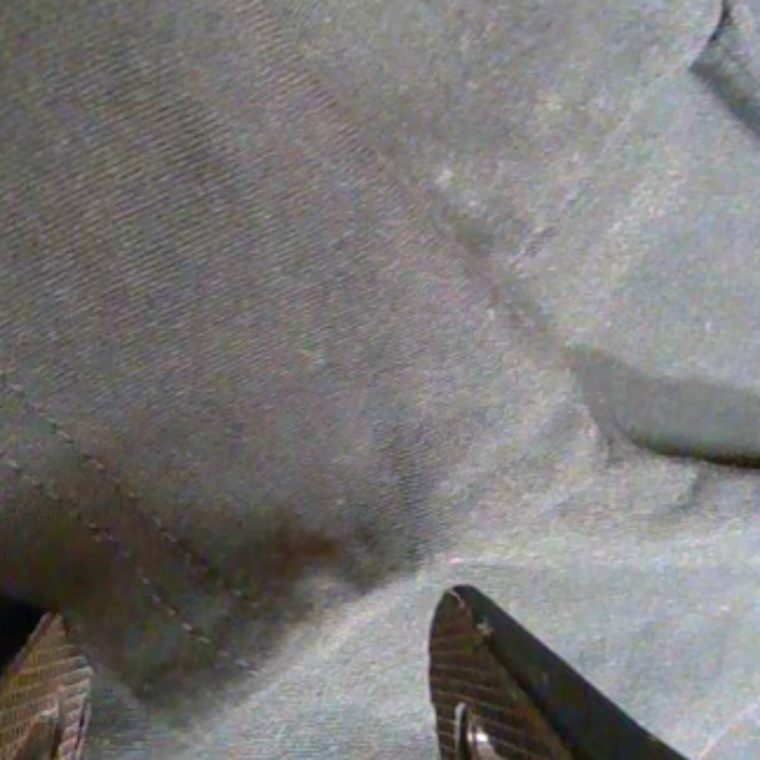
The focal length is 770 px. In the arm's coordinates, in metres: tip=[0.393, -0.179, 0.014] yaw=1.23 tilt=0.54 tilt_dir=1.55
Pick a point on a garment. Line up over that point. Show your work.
Garment: at (261, 275)
Where the gripper would land: (213, 558)
Gap right in the picture ≈ 0.008 m
Gap up in the picture ≈ 0.039 m
Picture right, in the arm's axes = (cos(yaw), sin(yaw)) = (cos(1.23), sin(1.23)) = (0.334, 0.942)
Picture up, in the arm's axes = (-sin(yaw), cos(yaw)) = (-0.942, 0.334)
Move = gap right × picture right + gap up × picture up = 0.008 × (0.334, 0.942) + 0.039 × (-0.942, 0.334) = (-0.034, 0.021) m
New position = tip + move = (0.393, -0.179) + (-0.034, 0.021) = (0.359, -0.158) m
Length of the move = √((-0.034)² + 0.021²) = 0.040 m
Lined up before the move (within 0.02 m)? 0.040 ≥ 0.02, so no
